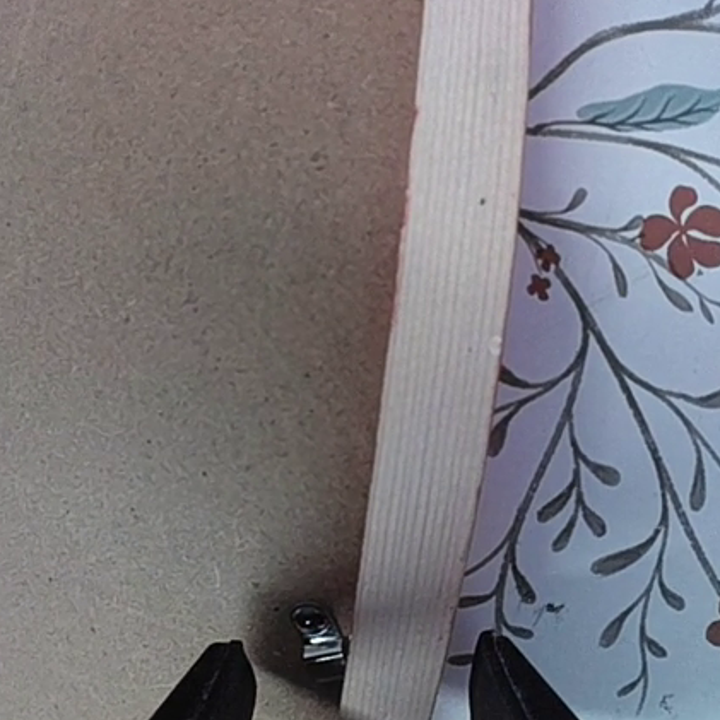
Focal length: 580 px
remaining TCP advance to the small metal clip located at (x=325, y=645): 0.9 cm
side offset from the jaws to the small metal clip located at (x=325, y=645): 0.6 cm left
